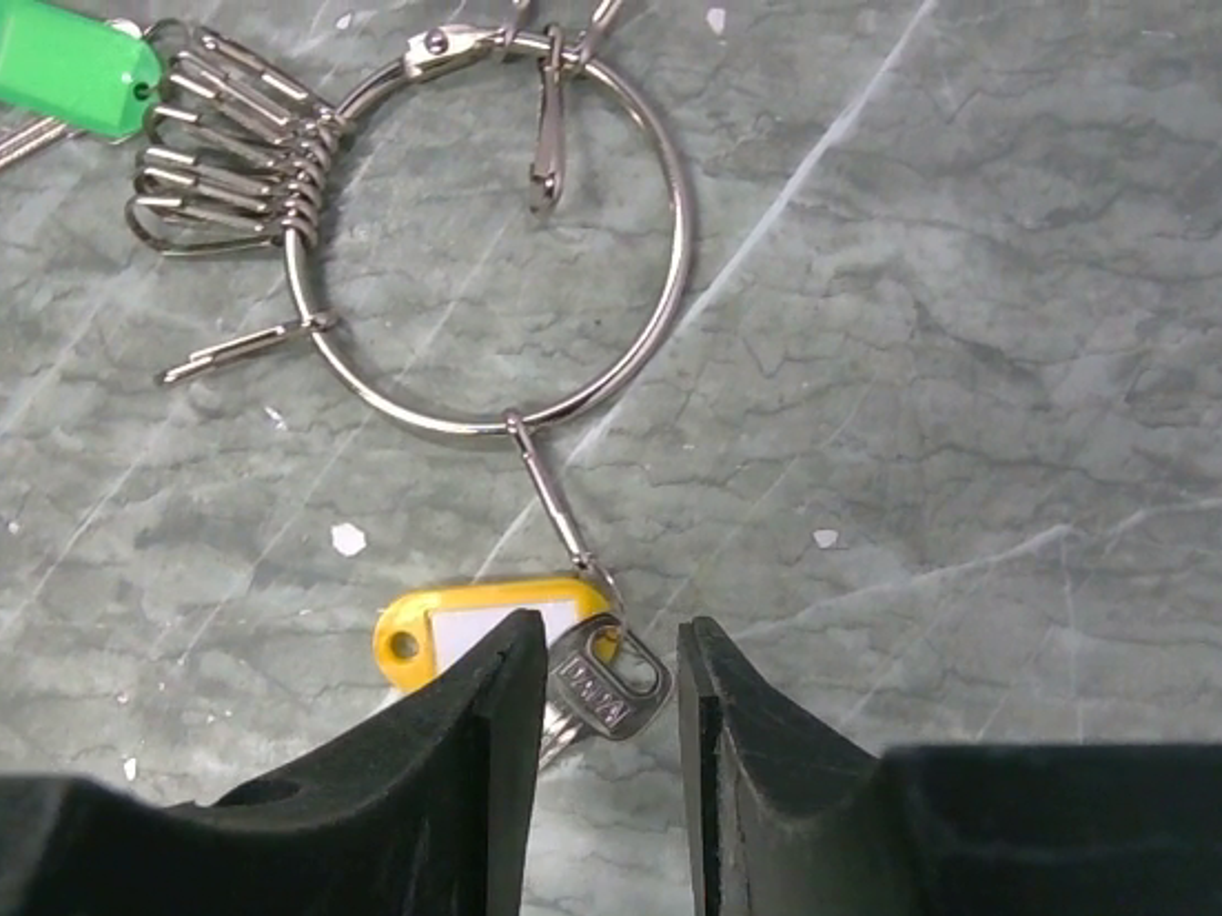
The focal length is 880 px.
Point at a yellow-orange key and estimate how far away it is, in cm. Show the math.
Position in the image: (429, 626)
Edges: (376, 653), (586, 582)
Size in pixels = √((586 - 376)² + (653 - 582)²) = 222 px
Real size ≈ 4.5 cm
Depth = focal length × real size / size in pixels = 880 × 4.5 / 222 = 17.8 cm
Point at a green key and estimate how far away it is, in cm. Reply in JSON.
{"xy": [38, 56], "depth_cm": 18.4}
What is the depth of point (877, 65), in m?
0.17
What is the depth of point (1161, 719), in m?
0.17
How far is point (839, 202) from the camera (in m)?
0.17
